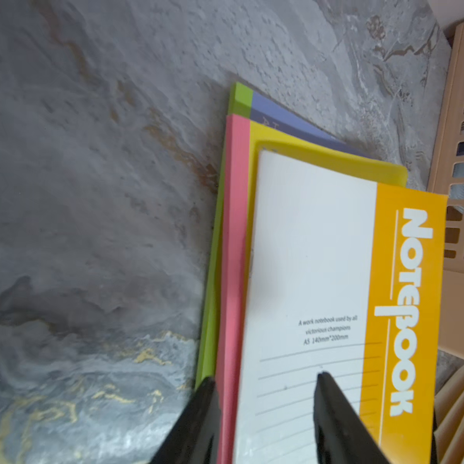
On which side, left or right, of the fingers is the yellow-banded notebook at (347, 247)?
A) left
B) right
B)
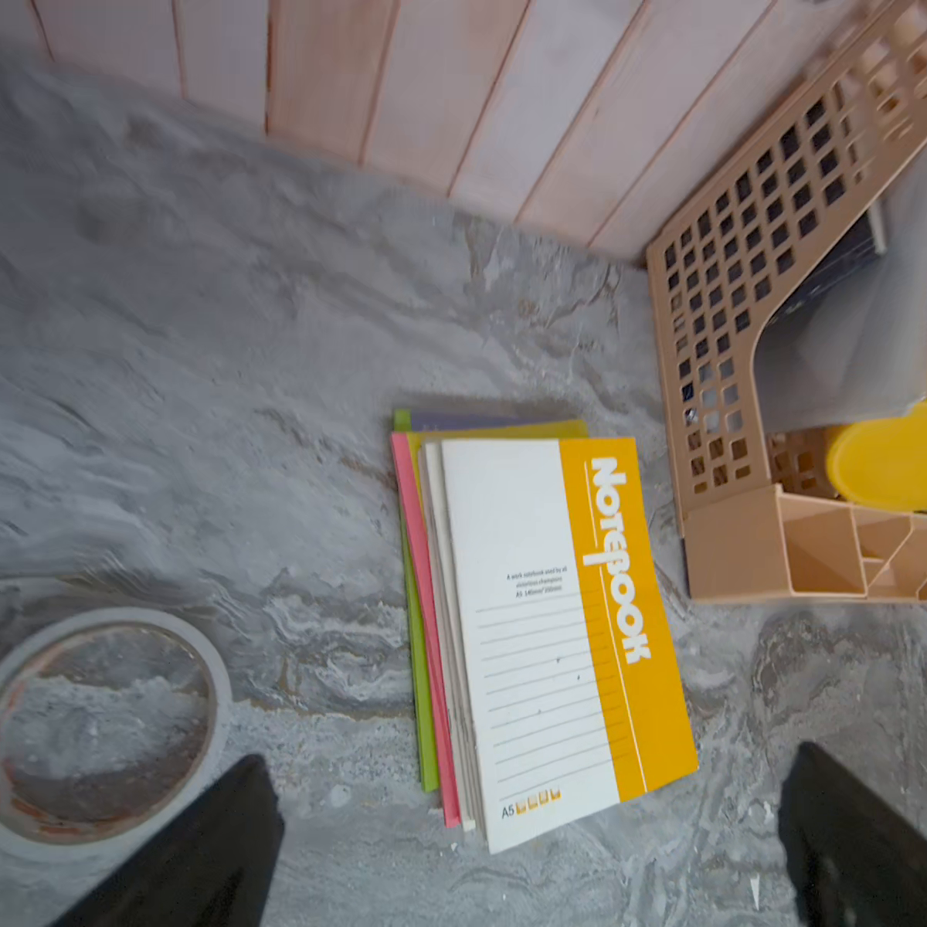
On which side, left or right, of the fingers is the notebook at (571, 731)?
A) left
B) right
B)
